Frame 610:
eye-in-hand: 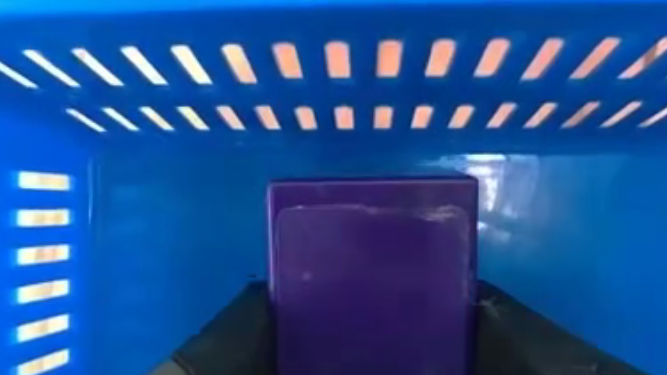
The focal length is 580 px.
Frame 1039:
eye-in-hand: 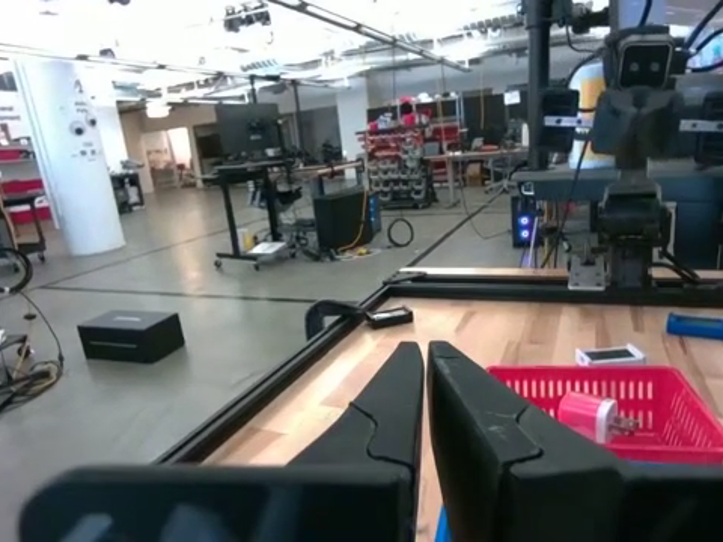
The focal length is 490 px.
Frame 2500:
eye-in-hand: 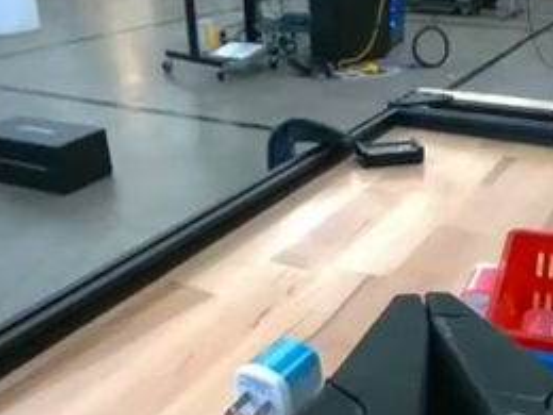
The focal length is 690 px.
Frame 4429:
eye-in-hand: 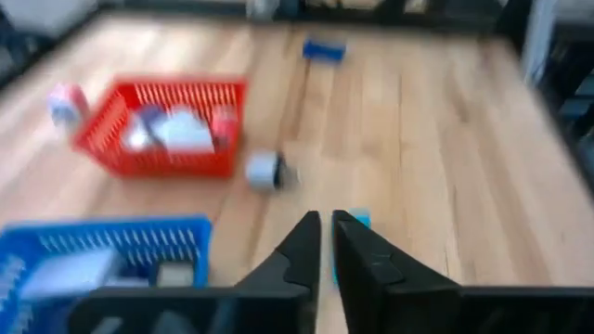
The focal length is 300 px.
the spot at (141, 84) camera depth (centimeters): 33.7
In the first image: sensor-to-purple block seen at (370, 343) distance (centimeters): 9.2
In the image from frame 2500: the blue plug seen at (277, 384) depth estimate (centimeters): 33.2
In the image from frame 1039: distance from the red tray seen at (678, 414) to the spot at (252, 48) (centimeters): 548.3
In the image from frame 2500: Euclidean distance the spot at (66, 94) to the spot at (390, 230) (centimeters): 394.6
